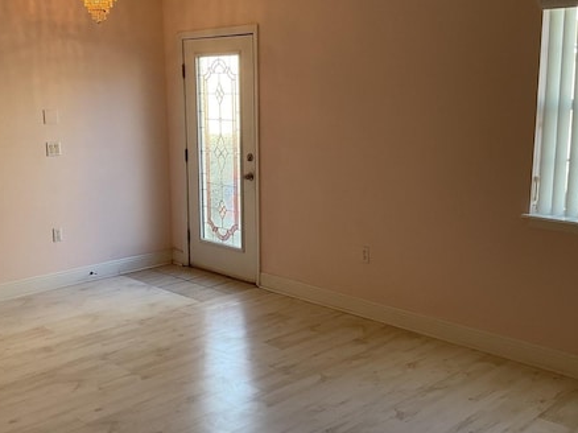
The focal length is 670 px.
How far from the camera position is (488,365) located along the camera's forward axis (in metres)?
3.93

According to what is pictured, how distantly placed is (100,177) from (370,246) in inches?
96.2

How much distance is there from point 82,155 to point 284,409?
3.12m

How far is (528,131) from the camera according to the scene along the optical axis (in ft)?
12.4

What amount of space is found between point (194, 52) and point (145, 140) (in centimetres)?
90

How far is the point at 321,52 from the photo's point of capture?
4.73 metres

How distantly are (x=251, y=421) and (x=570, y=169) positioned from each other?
2.14 metres

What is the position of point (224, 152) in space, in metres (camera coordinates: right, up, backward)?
(-0.54, 0.54, -5.63)

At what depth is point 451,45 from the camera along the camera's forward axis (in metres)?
4.03

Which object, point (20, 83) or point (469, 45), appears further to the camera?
point (20, 83)

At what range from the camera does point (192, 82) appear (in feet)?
19.0

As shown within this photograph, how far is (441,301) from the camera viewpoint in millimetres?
4322

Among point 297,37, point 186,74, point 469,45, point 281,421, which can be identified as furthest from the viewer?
point 186,74

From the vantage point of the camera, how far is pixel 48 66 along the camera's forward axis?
523 centimetres

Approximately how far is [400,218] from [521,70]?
1.22 meters

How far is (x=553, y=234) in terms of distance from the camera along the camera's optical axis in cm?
374

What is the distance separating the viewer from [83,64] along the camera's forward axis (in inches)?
214

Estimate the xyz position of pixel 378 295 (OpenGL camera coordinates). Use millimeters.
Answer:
(614, -543, -4674)

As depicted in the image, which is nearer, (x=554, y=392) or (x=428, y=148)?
(x=554, y=392)

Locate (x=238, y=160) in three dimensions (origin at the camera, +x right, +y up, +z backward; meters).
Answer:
(-0.42, 0.46, -5.52)

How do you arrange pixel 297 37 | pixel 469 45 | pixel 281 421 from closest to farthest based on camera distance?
pixel 281 421 < pixel 469 45 < pixel 297 37

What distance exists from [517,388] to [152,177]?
3.70 meters

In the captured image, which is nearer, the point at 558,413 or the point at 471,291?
the point at 558,413
